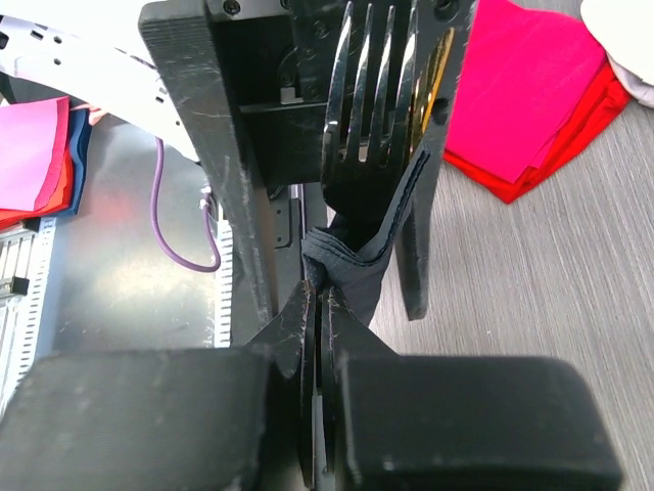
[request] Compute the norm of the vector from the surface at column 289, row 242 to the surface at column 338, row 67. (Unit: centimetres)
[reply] 40.0 cm
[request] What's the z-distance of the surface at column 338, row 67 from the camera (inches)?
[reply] 5.7 in
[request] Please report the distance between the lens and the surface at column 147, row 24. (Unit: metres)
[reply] 0.121 m
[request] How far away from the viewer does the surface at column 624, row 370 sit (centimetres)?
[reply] 38.1 cm
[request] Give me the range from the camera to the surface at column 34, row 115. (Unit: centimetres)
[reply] 72.5 cm
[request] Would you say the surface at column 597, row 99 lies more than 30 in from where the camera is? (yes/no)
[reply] no
